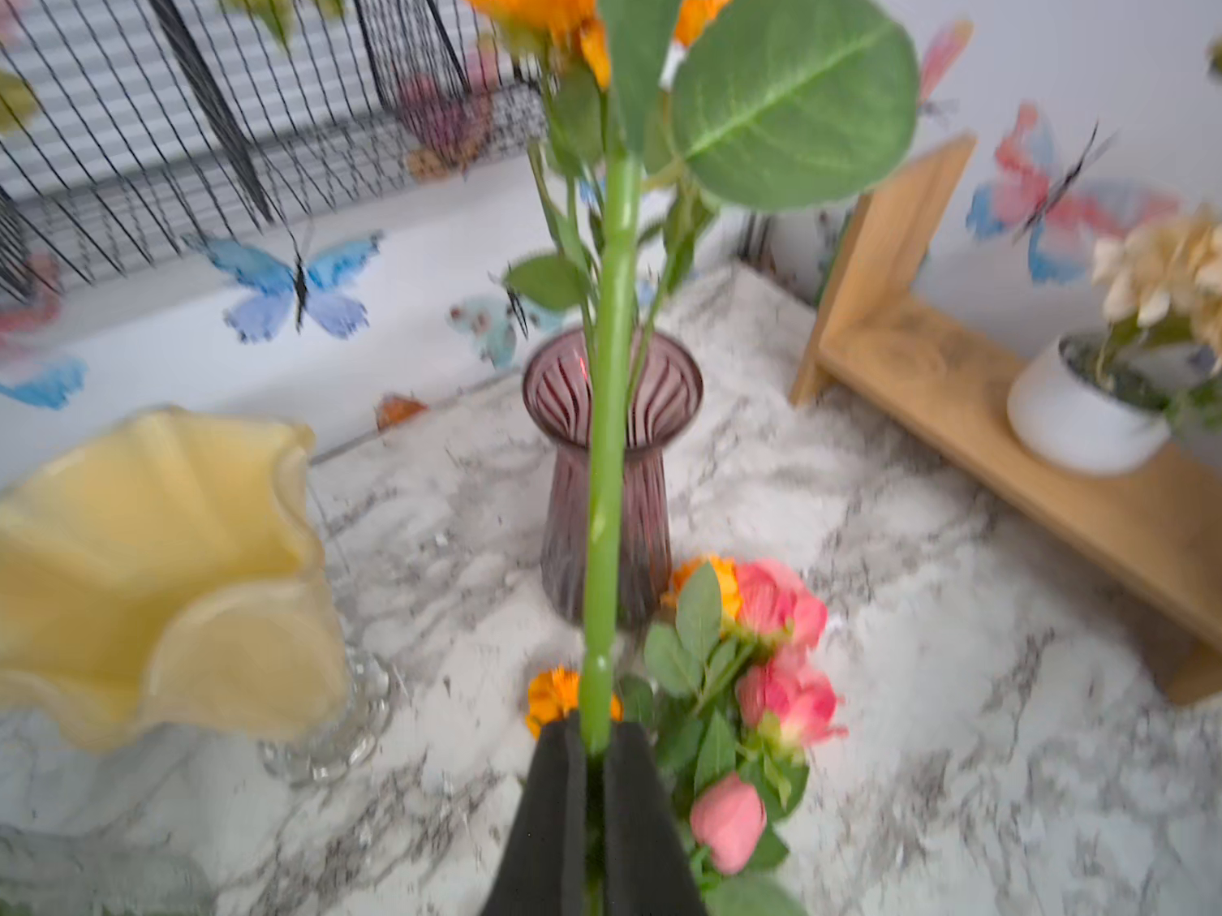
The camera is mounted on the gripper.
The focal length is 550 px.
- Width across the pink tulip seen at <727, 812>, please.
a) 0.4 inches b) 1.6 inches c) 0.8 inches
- b)
